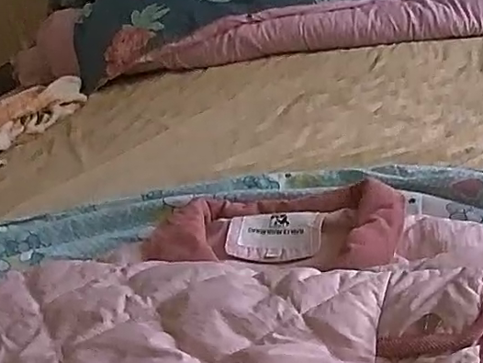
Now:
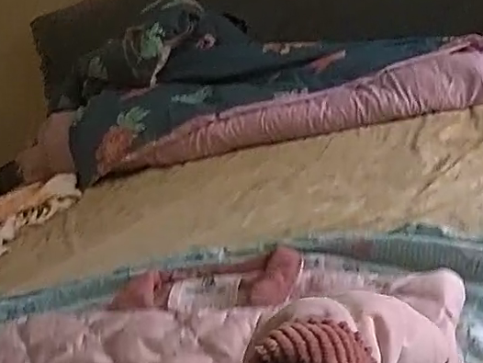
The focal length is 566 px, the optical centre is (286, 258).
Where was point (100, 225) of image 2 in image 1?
[113, 135]
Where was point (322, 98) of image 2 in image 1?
[370, 7]
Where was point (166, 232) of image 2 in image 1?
[199, 147]
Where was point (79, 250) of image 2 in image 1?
[90, 165]
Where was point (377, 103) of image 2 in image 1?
[433, 17]
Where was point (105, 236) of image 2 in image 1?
[121, 149]
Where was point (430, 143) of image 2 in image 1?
out of view
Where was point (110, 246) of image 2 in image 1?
[129, 162]
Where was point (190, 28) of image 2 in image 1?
out of view
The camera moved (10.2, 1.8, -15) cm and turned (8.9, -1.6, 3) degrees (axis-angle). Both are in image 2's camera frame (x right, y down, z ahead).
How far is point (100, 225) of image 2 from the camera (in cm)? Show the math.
In image 1: (113, 135)
Lens distortion: too large to triangulate
Estimated depth ~ 116.8 cm
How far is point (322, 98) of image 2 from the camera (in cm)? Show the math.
In image 1: (370, 7)
Lens distortion: too large to triangulate
Estimated depth ~ 135.5 cm
